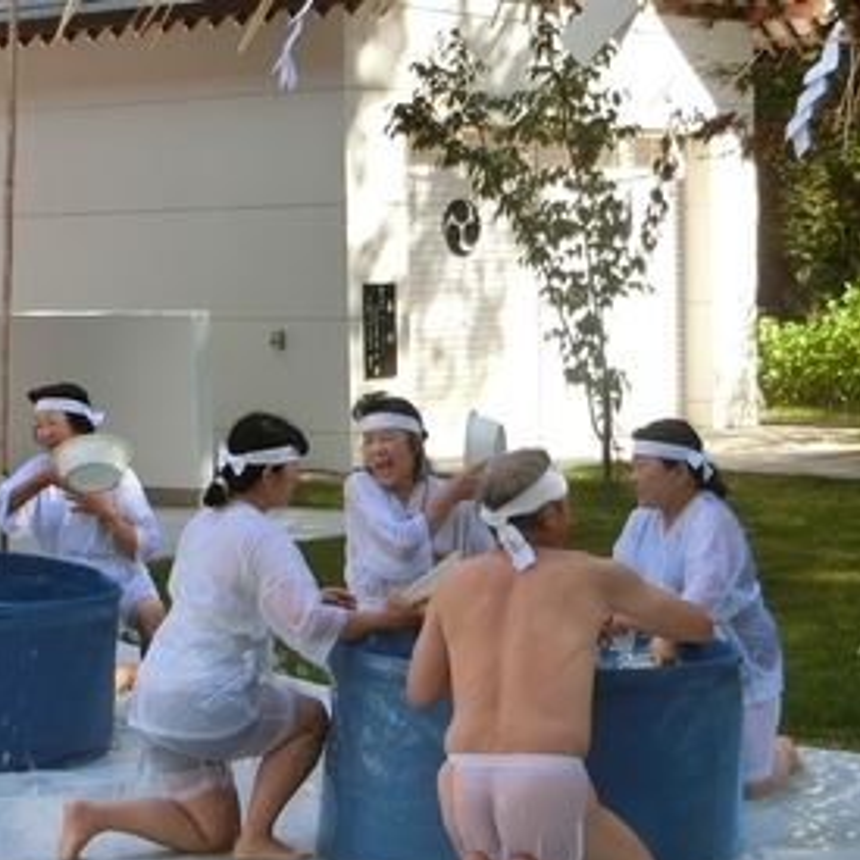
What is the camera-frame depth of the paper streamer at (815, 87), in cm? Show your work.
Edge pixels: (843, 20), (794, 153)
True span parallel to the image plane ≈ 32.8 cm
Span in pixels = sqrt((843 - 794)^2 + (153 - 20)^2) = 142 px
Focal length ≈ 2520 px
Distance from the camera = focal length * true span / span in pixels = 2520 * 32.8 / 142 = 582.1 cm
